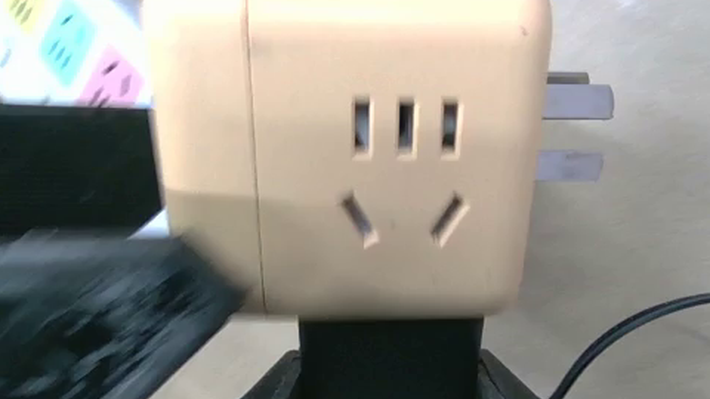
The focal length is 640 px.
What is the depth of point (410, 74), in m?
0.09
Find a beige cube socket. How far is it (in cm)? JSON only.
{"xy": [349, 74], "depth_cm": 8.9}
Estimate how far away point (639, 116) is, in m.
0.20
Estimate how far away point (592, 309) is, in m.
0.20
